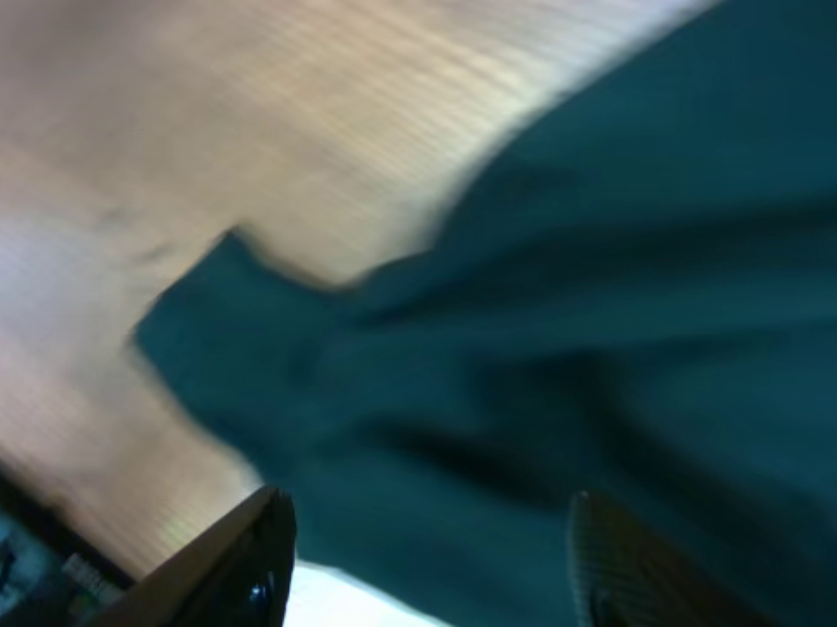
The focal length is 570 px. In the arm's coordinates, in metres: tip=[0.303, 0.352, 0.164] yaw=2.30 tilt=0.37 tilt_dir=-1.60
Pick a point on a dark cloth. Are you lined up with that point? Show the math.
Dark cloth: pixel (680, 331)
Going straight down, the gripper lands at: (534, 323)
Error right in the image ≈ 0.063 m
Error up in the image ≈ 0.000 m
Image right, in the arm's axes = (cos(yaw), sin(yaw)) = (cos(2.30), sin(2.30)) = (-0.666, 0.746)
Image up, in the arm's axes = (-sin(yaw), cos(yaw)) = (-0.746, -0.666)
Move = error right * image right + error up * image up = 0.063 * (-0.666, 0.746) + 0.000 * (-0.746, -0.666) = (-0.042, 0.047) m
New position = tip + move = (0.303, 0.352) + (-0.042, 0.047) = (0.261, 0.399) m
Length of the move = sqrt((-0.042)^2 + 0.047^2) = 0.063 m
Lined up (within 0.02 m)? 0.063 >= 0.02, so no
